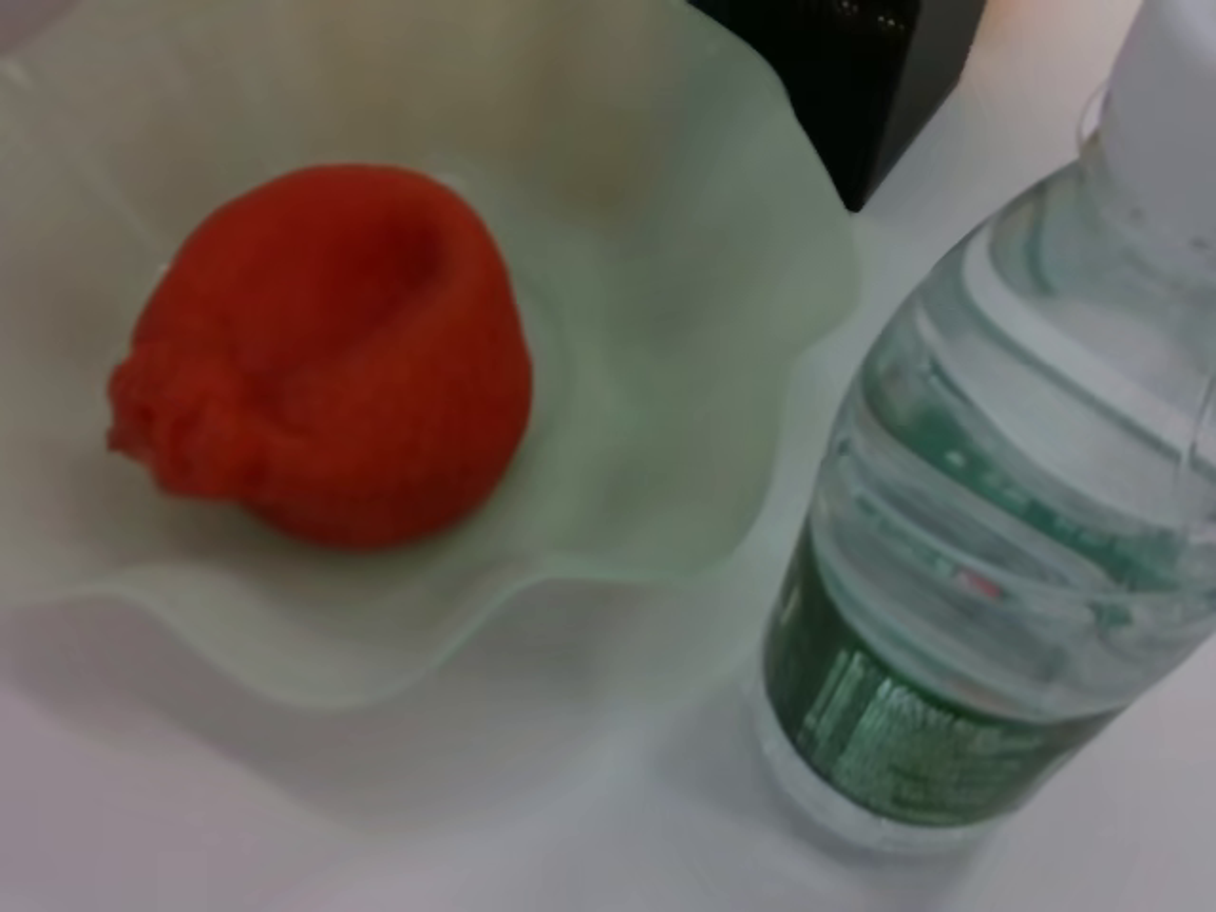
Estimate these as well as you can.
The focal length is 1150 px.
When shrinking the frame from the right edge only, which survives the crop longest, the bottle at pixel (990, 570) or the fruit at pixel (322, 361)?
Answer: the fruit
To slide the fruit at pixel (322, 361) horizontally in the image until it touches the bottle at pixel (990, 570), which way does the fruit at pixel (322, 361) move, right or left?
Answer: right
